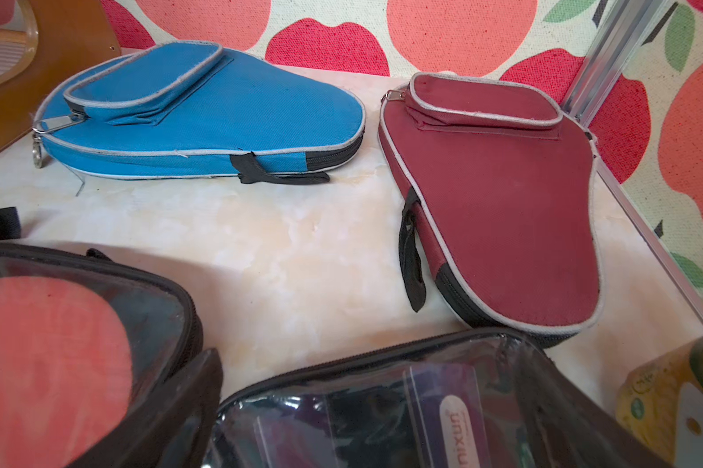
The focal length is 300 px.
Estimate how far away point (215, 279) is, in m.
0.193
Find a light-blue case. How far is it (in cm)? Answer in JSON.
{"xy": [185, 108], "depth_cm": 24.9}
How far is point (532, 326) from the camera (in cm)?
15.0
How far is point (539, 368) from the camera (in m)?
0.082
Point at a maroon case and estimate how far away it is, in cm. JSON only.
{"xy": [491, 160], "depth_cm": 24.5}
